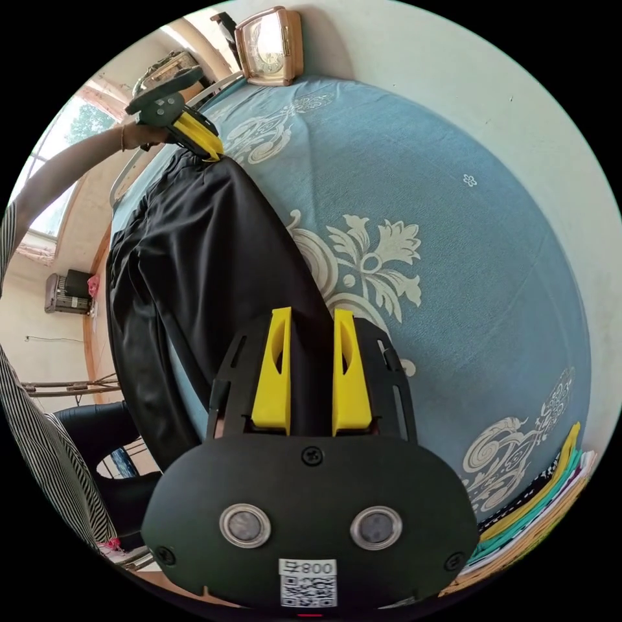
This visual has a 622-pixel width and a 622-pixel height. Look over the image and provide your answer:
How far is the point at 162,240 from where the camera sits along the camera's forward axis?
9.86 inches

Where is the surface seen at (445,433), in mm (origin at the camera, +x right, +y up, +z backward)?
(154, -137, -149)

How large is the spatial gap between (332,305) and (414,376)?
0.384 ft

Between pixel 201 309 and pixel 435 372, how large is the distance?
29.6 centimetres

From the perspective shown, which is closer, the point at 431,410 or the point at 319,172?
the point at 431,410

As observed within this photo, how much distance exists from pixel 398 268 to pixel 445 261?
57 mm

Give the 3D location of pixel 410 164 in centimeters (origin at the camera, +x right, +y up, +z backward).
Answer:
(13.3, 20.6, -17.4)

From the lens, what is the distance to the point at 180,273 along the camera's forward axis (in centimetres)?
24.3

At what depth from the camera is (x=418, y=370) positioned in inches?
6.50

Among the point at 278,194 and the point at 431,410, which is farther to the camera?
the point at 278,194

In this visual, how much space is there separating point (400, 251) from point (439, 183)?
0.125 meters

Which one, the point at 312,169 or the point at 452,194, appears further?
the point at 312,169

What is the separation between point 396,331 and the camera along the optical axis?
17.4 cm

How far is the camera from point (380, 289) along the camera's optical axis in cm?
18.0

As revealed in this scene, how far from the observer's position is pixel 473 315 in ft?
0.495

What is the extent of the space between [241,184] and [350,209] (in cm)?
17.5

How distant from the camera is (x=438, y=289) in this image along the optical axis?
0.163m

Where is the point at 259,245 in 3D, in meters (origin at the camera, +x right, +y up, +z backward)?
(-0.067, 0.087, -0.211)

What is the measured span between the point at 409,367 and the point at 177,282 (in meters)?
0.349

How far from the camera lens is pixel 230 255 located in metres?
0.224

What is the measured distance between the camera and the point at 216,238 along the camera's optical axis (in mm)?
226
